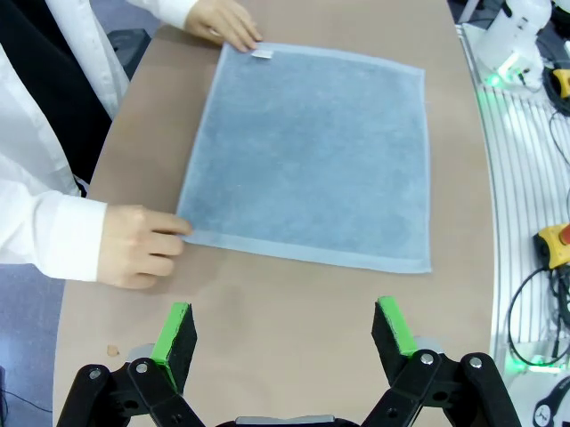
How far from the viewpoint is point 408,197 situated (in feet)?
1.354

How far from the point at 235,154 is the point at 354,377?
32.8 centimetres

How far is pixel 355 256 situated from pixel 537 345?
18.13 inches

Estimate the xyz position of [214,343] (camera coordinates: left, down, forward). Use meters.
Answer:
(0.084, 0.150, 0.364)

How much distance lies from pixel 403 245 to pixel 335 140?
6.69 inches

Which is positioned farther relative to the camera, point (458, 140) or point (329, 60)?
point (329, 60)

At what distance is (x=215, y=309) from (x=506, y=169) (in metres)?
0.632

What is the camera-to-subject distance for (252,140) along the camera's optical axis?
1.446ft

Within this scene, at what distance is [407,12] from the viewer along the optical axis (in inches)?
20.90

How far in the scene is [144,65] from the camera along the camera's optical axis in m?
0.500

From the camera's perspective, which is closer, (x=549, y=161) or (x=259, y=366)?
(x=259, y=366)

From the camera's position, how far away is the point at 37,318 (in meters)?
1.225

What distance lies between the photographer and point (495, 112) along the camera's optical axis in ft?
2.026

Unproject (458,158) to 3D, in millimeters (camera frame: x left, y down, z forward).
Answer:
(-259, -90, 430)

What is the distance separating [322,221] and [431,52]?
391 mm

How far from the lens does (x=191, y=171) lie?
430 millimetres

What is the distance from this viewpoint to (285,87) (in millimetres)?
468

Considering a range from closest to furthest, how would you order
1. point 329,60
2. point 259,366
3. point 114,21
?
1. point 259,366
2. point 329,60
3. point 114,21

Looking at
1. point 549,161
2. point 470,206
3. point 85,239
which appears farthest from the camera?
point 549,161

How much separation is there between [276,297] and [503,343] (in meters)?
0.450

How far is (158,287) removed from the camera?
1.261 ft

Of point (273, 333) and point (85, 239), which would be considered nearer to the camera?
point (85, 239)

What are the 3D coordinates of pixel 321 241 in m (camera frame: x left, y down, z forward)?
(-0.047, 0.028, 0.398)
